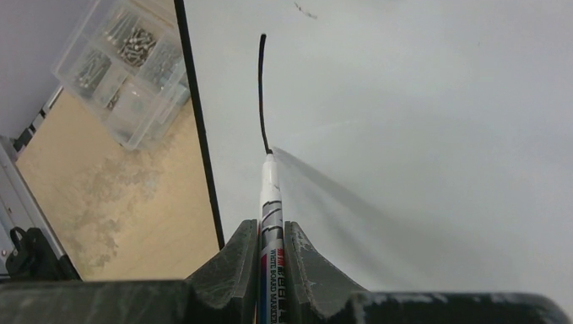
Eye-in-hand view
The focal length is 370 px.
### which is deeper the spot at (289, 47) or the spot at (256, 238)
spot at (289, 47)

### Of the spot at (93, 183) and the spot at (262, 270), which sits deeper in the scene?
spot at (93, 183)

### Say how far the spot at (262, 270) is from the spot at (233, 175). Use cm. Just the number.
9.4

